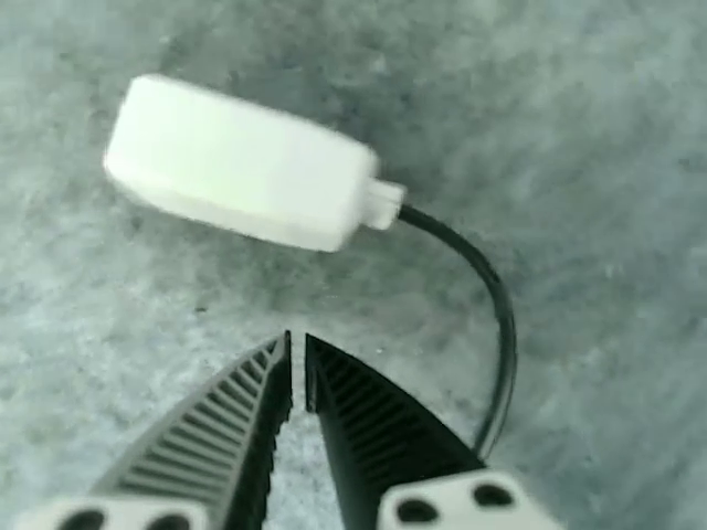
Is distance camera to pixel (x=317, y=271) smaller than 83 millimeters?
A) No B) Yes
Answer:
A) No
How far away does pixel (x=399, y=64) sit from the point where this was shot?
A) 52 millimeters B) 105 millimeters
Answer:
B) 105 millimeters
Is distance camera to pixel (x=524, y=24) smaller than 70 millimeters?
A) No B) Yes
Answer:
A) No
